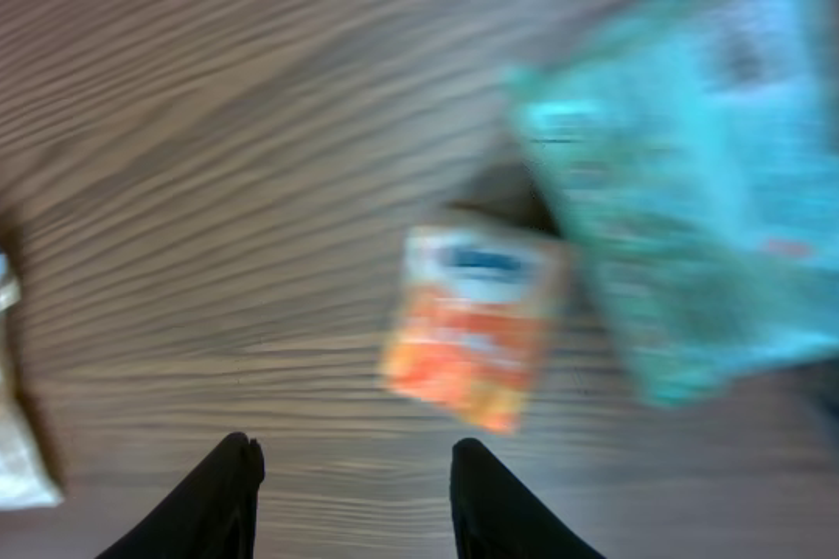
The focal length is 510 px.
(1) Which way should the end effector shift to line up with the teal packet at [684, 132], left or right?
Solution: Hmm, right.
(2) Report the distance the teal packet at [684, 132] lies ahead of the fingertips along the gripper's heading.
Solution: 7 centimetres forward.
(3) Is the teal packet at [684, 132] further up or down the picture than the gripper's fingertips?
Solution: In the picture, the teal packet at [684, 132] appears further up.
